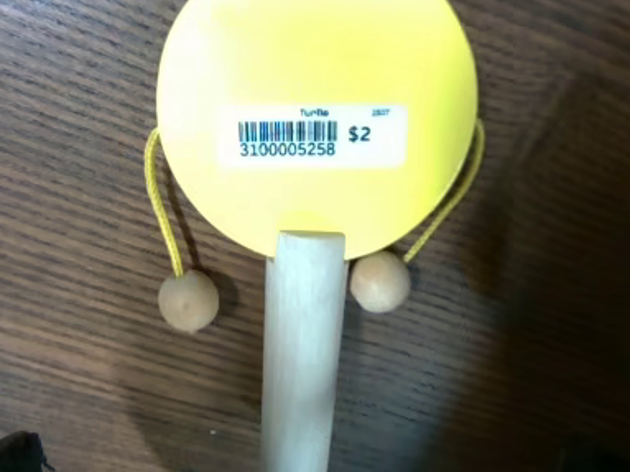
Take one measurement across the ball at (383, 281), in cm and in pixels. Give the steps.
Actual size: about 1.1 cm
Endpoints: (351, 292), (409, 273)
Size in the image = sqrt((409 - 351)^2 + (292 - 273)^2) = 61 px
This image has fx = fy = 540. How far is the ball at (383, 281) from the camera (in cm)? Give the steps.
Distance = focal length * actual size / size in the image = 540 * 1.1 / 61 = 9.7 cm
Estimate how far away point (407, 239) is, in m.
0.106
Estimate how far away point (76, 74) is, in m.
0.092
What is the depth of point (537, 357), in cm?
12.0
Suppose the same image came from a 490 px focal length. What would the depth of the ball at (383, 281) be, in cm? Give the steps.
Distance = focal length * actual size / size in the image = 490 * 1.1 / 61 = 8.8 cm
